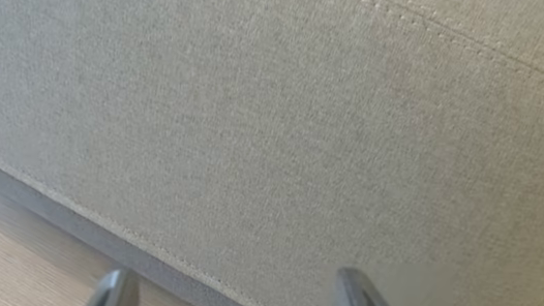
[request] Judging by depth only, is pixel (283, 163) nearer to the viewer than pixel (495, 56)? Write 1 for yes and 0 for no.
[reply] 0
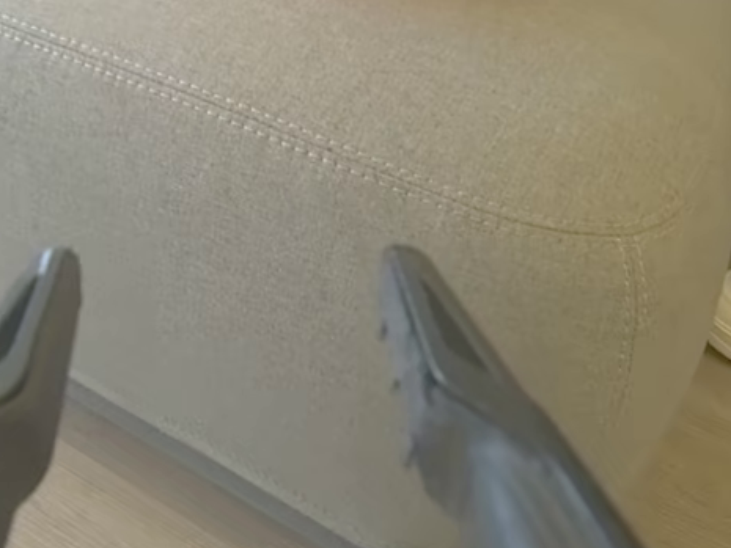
[request] Judging by depth only, is pixel (628, 8) nearer to the viewer than pixel (606, 339)? Write 1 for yes and 0 for no.
[reply] 0
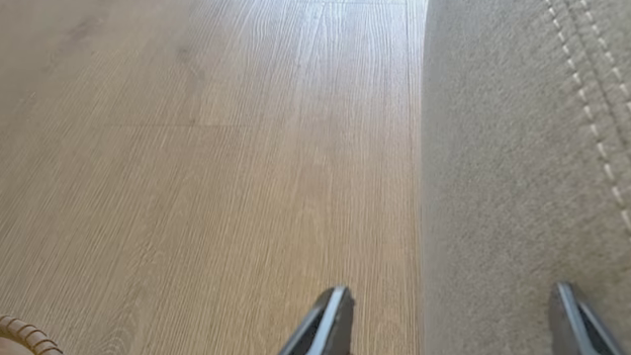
[request] Judging by depth only, is pixel (201, 102) nearer to the viewer than pixel (145, 225)? Write 1 for yes and 0 for no.
[reply] 0
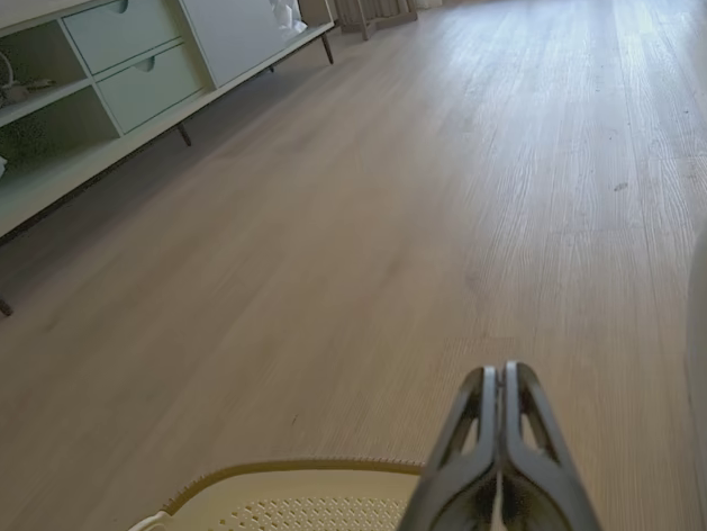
[request] Judging by depth only, is pixel (661, 82) nearer to the viewer than pixel (129, 506)? Write 1 for yes and 0 for no.
[reply] 0
